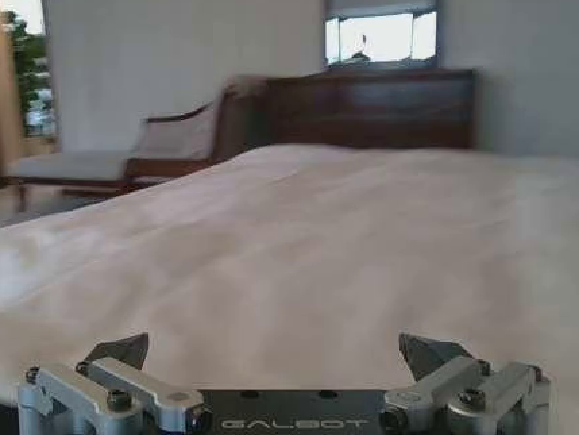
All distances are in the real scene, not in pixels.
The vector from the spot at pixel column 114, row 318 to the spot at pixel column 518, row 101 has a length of 316.4 centimeters.
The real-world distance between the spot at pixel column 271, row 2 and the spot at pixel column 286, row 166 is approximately 271.0 centimeters.
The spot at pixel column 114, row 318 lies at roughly 41.2 centimeters from the camera.
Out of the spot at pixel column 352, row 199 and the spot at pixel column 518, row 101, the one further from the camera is the spot at pixel column 518, row 101.
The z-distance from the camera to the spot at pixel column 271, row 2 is 347.2 centimeters.
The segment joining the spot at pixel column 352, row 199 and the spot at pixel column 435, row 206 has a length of 12.2 centimeters.
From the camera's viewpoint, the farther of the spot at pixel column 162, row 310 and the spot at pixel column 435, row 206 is the spot at pixel column 435, row 206.
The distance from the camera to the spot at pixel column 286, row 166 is 110.1 centimeters.
